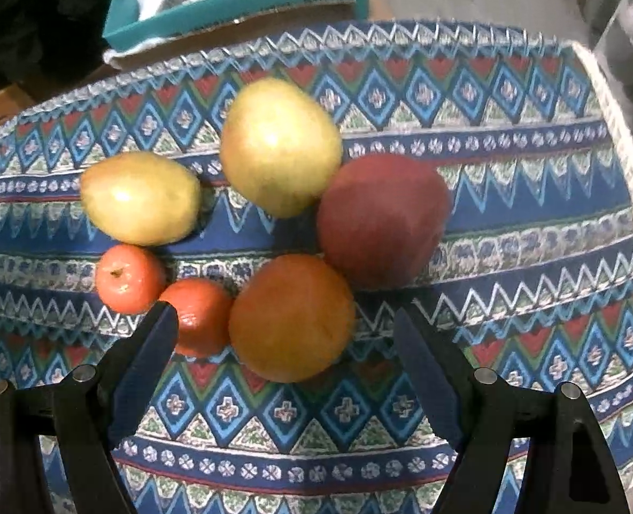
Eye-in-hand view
Tell me the distance from the camera to the small tangerine seen at x=202, y=315. Give it in millimeters. Just the number. Answer: 164
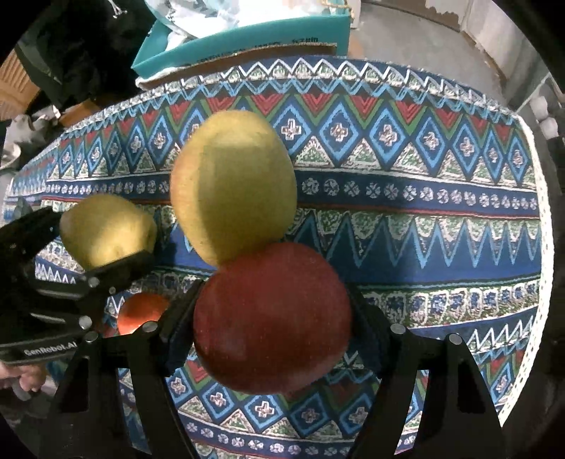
Tell me the distance from the camera to the red apple seen at x=272, y=314. Give it in millimeters. Just the number. Answer: 74
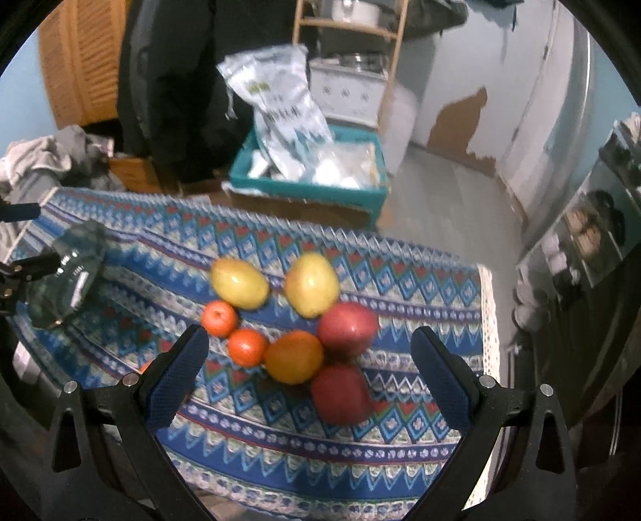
Tell me the distance from the camera to point x=282, y=302. Give it in millimeters. Just the number. Answer: 337
